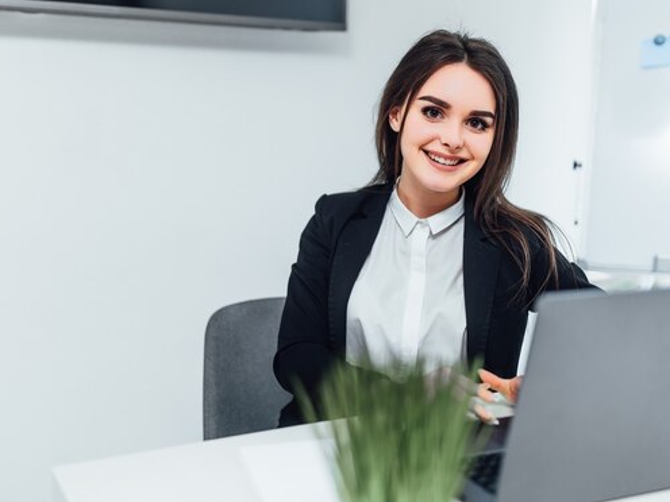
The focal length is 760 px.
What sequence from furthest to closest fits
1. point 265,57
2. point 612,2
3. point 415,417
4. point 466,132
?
point 612,2, point 265,57, point 466,132, point 415,417

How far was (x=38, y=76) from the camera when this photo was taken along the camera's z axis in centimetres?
171

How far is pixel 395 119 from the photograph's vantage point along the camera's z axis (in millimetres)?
1410

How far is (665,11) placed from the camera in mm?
2453

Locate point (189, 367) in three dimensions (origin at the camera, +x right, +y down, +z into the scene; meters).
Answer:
(-0.38, 0.31, 1.98)

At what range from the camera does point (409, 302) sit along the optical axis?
1.40 meters

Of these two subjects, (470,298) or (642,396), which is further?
(470,298)

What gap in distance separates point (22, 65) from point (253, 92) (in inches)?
22.8

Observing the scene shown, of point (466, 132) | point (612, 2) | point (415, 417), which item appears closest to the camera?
point (415, 417)

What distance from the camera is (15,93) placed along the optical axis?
5.55 feet

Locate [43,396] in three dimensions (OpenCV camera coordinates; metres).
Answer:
(-0.70, 0.35, 1.80)

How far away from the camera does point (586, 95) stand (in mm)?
2741

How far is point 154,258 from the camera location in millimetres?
1903

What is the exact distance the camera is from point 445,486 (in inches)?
23.2

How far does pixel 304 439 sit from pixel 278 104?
4.02ft

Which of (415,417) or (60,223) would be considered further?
(60,223)

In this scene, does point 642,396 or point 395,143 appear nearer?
point 642,396

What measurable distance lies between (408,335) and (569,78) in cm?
167

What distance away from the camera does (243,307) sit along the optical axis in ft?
4.63

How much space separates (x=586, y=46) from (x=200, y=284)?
166 centimetres

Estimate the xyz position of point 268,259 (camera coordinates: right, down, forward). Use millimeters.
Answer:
(-184, 24, 2084)

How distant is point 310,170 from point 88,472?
4.38 ft

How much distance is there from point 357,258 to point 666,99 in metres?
1.54
